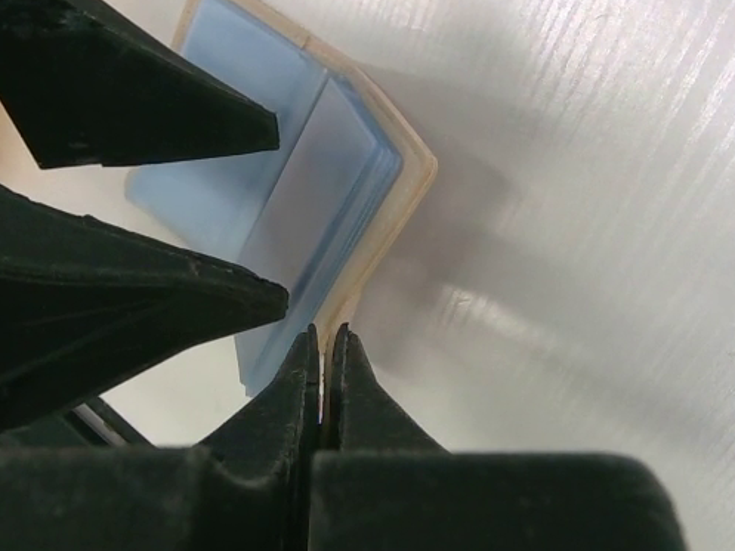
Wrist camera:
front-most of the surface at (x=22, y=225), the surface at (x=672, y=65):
the surface at (x=22, y=225)
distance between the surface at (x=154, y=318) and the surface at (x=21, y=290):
3.0 centimetres
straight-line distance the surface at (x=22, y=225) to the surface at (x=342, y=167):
9.1 centimetres
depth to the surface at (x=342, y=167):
17.2 centimetres
